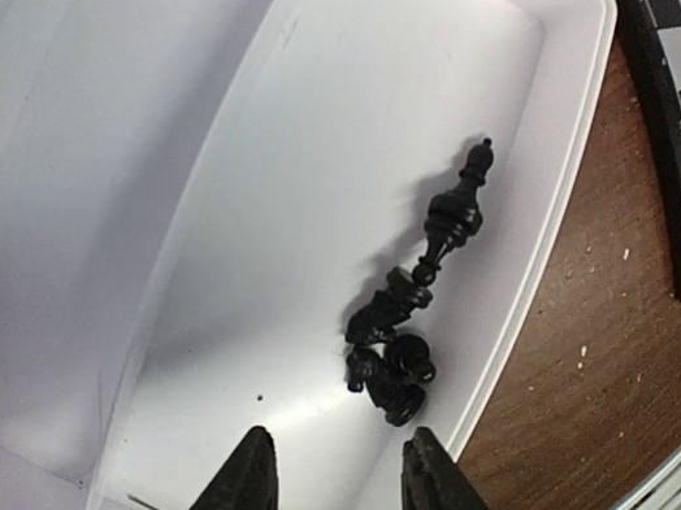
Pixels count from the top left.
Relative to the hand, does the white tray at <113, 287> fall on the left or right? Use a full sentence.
For alignment with the white tray at <113, 287>, the direction of travel is left.
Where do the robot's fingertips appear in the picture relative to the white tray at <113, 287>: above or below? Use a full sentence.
In the picture, the robot's fingertips are below the white tray at <113, 287>.
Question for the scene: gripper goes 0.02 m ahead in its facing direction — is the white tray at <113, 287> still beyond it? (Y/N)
Y
